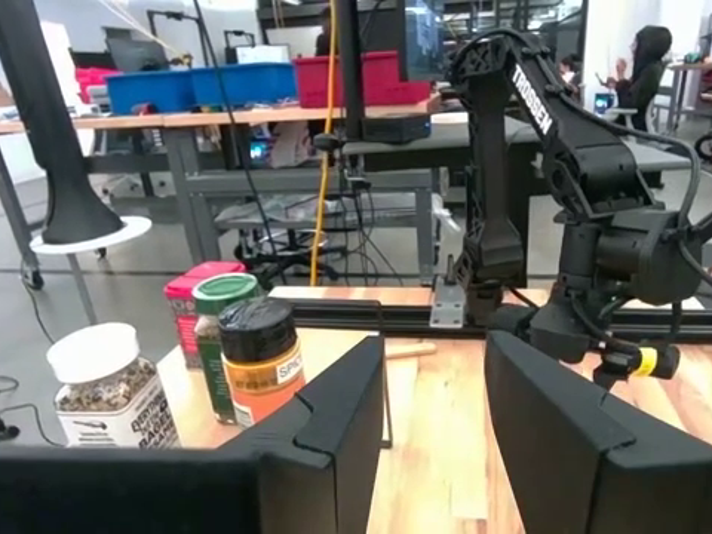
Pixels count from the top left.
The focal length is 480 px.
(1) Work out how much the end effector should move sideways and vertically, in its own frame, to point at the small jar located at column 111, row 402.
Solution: Left 16.8 cm, down 10.3 cm
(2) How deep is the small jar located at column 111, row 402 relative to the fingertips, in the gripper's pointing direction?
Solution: Around 12.6 cm
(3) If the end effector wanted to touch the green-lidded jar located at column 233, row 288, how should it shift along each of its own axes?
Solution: Left 12.6 cm, down 7.1 cm, forward 21.9 cm
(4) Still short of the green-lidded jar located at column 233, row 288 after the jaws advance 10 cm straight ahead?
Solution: Yep
